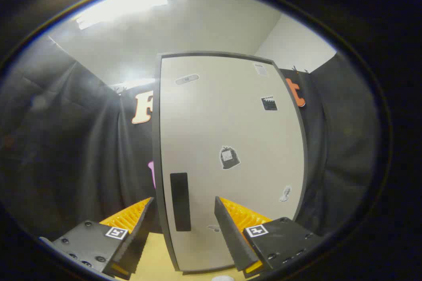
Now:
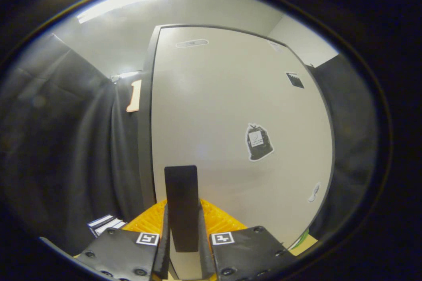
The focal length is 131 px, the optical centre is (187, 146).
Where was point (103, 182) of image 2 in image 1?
[112, 187]
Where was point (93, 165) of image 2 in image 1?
[102, 172]
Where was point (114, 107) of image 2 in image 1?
[120, 118]
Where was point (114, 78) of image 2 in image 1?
[118, 90]
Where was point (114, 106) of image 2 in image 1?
[120, 117]
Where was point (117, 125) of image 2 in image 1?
[123, 135]
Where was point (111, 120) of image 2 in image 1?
[118, 130]
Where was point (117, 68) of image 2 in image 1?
[120, 77]
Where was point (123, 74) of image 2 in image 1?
[126, 83]
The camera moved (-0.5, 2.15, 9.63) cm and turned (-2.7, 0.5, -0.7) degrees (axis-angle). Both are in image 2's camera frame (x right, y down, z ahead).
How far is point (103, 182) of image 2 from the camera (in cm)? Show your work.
Match in image 1: (112, 187)
Lens distortion: too large to triangulate
Estimated depth ≈ 67.7 cm
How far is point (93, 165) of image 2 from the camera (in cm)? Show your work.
Match in image 1: (102, 172)
Lens distortion: too large to triangulate
Estimated depth ≈ 63.3 cm
